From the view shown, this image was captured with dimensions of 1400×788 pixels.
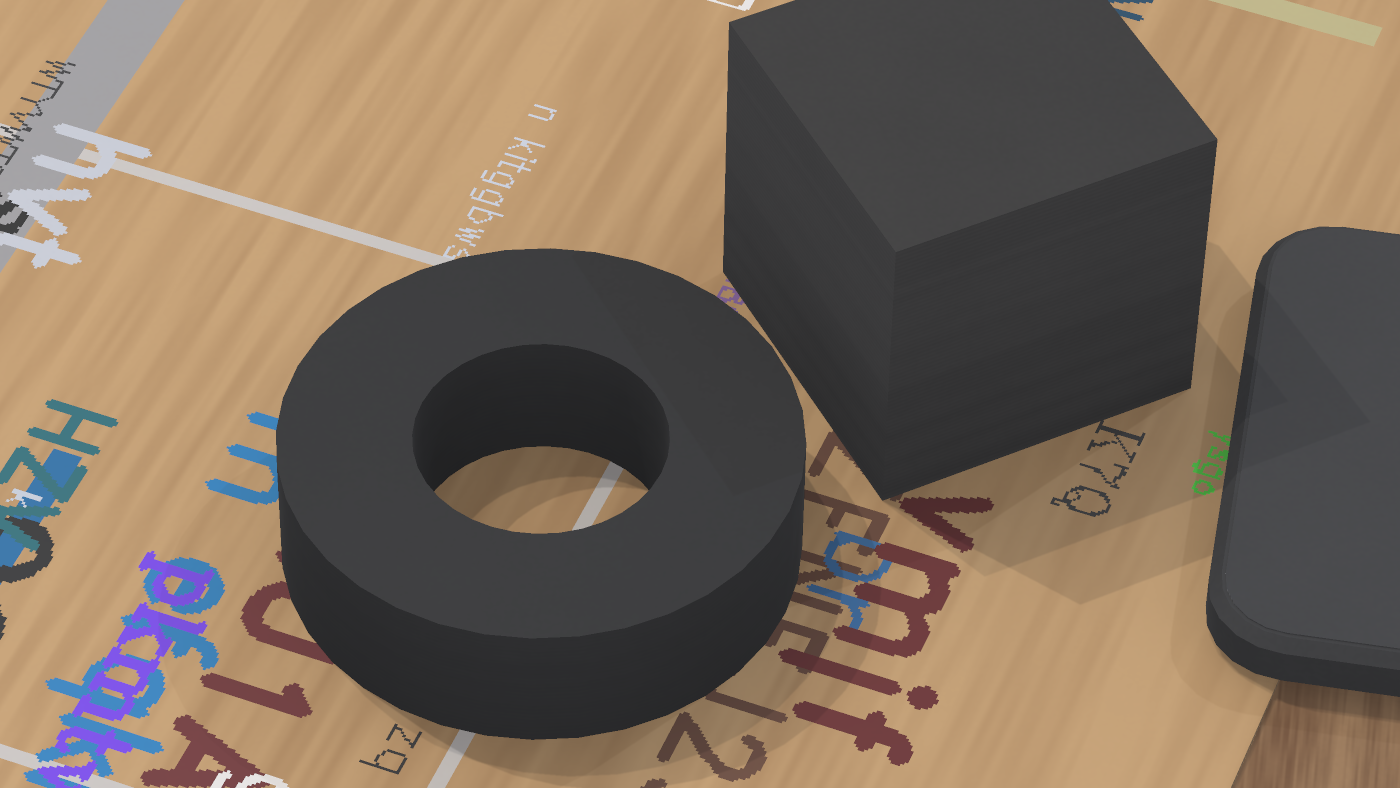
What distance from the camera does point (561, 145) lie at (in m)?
0.813

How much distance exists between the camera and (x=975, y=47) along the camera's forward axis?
76.1cm

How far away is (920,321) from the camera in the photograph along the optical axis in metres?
0.748

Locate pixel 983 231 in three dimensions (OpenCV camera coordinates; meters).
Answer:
(0.035, -0.020, 0.742)

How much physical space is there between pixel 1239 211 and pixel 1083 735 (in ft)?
0.310

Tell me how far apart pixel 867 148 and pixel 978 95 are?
0.056 ft

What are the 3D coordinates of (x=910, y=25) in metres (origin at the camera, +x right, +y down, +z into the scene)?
(0.027, -0.047, 0.764)

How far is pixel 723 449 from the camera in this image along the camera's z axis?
0.749 metres

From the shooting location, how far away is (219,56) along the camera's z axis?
0.823 m

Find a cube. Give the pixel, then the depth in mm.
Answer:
(963, 221), 740 mm

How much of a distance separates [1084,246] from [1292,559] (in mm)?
47

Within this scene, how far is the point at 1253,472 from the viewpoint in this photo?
0.763 m

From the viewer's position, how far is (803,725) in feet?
2.441

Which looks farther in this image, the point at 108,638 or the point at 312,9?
the point at 312,9

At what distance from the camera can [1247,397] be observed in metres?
0.772

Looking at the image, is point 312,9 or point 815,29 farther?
point 312,9
